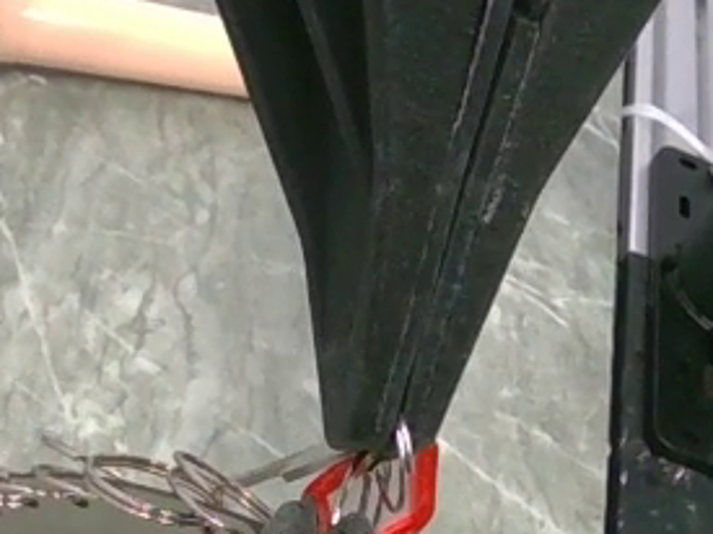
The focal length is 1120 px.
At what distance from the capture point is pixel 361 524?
13.2 cm

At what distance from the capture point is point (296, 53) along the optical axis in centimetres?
15.4

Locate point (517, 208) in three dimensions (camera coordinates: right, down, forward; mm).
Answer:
(18, -6, 127)

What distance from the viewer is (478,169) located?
12.5 centimetres

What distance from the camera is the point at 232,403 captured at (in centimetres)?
42.4

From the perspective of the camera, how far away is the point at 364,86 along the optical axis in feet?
0.440

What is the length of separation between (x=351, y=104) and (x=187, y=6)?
45.1 centimetres

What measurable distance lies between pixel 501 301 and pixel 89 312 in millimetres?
184

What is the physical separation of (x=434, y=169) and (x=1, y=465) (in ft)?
0.967

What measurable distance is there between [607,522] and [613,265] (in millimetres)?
144

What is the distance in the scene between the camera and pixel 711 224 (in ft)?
1.678

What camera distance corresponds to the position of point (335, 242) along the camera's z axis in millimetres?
145

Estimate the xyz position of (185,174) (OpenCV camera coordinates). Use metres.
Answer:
(-0.073, -0.038, 0.491)

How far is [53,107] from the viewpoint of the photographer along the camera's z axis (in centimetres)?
49.0

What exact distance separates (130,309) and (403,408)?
0.311 m

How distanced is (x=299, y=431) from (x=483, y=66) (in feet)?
1.050

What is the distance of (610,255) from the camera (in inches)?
21.72

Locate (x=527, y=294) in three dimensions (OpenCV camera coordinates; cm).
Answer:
(7.8, 1.3, 51.4)
